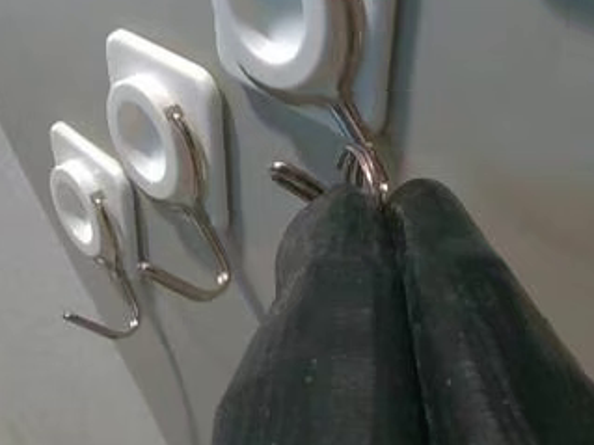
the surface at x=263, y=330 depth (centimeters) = 7.1
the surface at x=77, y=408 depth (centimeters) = 33.4
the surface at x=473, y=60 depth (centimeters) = 9.5
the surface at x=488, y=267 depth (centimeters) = 7.6
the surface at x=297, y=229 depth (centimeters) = 9.6
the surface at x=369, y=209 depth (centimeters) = 9.6
